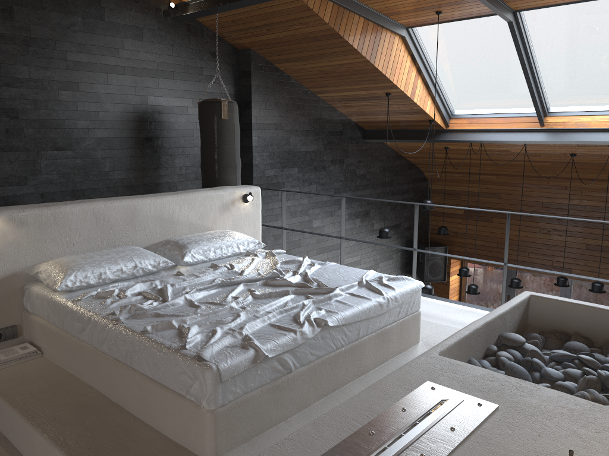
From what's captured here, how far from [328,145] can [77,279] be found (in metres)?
5.07

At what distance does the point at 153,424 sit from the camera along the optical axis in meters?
2.52

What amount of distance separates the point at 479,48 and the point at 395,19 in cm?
109

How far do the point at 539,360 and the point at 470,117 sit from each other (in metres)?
5.16

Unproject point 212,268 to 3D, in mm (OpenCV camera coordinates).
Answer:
(-671, 303, 3826)

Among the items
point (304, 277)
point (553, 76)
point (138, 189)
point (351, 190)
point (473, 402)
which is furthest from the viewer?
point (351, 190)

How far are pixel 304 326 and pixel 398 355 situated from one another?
0.97 m

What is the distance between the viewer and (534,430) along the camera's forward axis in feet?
6.02

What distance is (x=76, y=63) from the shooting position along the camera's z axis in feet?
16.6

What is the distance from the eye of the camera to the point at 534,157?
7.72 m

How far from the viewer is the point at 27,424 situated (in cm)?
257

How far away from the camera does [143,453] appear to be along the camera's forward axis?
2321mm

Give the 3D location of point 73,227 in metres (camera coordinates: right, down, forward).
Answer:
(-1.62, 0.01, 3.70)

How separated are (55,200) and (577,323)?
4514 millimetres

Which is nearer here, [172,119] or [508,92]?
[172,119]

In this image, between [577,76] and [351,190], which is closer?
[577,76]

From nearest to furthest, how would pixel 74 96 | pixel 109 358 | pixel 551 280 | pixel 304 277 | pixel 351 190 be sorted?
pixel 109 358
pixel 304 277
pixel 74 96
pixel 351 190
pixel 551 280

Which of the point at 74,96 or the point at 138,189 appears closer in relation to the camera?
the point at 74,96

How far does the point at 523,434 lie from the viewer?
1.80 meters

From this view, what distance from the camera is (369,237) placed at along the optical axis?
8.86 metres

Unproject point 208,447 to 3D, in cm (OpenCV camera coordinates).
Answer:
(-41, 95, 227)

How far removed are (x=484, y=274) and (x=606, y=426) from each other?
870cm

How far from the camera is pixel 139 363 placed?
8.46ft
